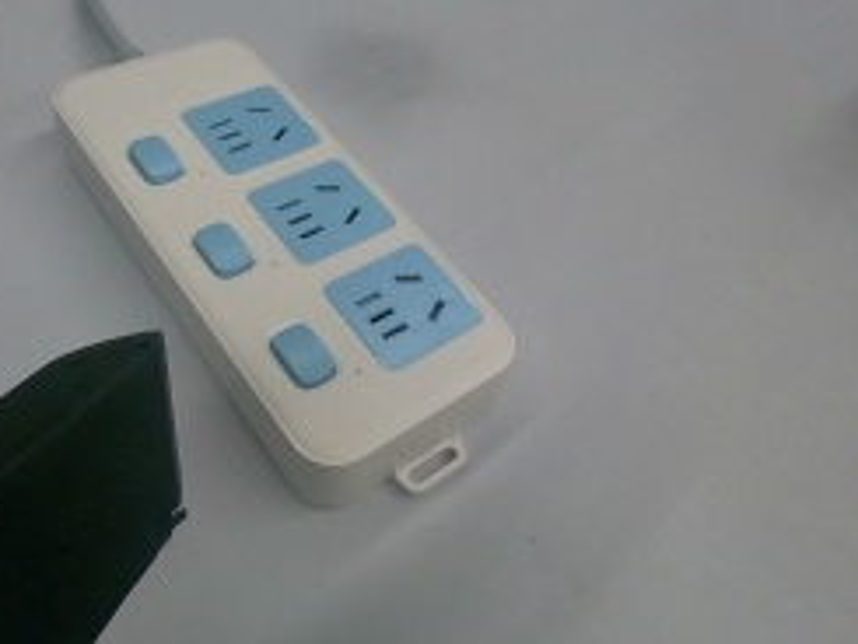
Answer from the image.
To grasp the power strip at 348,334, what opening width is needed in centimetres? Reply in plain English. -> Roughly 7.2 cm.
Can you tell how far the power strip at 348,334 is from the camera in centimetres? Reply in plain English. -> The power strip at 348,334 sits about 20.9 cm away.
